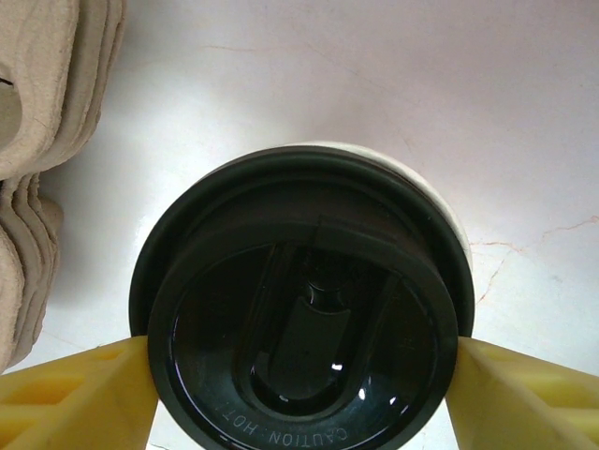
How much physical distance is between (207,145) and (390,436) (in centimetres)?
15.9

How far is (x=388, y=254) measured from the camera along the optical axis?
0.244 feet

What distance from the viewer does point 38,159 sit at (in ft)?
0.439

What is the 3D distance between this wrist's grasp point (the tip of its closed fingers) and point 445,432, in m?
0.217

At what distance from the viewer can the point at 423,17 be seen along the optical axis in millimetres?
180

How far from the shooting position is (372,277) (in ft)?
0.264

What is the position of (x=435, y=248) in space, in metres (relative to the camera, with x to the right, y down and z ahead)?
(0.036, 0.006, 0.095)

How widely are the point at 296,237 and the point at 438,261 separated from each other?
0.044 metres

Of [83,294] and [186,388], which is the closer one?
[186,388]

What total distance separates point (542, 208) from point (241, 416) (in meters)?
0.202

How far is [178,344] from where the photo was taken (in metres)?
0.085

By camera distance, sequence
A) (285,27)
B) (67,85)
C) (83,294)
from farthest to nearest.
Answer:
(83,294)
(285,27)
(67,85)

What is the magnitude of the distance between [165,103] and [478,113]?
0.164m

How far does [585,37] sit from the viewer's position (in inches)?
7.22

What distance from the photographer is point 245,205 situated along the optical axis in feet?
0.278

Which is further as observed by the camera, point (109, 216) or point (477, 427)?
point (109, 216)

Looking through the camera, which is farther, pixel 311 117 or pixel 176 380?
pixel 311 117

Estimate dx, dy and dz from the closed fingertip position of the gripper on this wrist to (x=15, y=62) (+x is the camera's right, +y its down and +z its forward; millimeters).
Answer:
(-94, -87, 25)

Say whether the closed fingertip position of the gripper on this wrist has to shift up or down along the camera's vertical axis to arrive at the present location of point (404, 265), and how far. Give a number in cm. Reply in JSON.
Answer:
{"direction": "up", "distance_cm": 2.5}

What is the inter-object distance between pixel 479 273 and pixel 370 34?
5.83 inches

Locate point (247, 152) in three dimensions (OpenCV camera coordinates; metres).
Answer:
(-0.027, -0.039, 0.197)

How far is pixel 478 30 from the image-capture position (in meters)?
0.182

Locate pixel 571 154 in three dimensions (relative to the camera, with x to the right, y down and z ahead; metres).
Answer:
(0.150, -0.039, 0.200)

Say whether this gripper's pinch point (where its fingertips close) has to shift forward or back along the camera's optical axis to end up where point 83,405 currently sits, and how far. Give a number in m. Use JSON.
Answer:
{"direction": "back", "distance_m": 0.032}

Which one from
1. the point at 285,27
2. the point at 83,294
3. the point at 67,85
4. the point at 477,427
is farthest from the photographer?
the point at 83,294

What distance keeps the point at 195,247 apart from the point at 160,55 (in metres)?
0.147

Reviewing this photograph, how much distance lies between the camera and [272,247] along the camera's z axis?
7.8cm
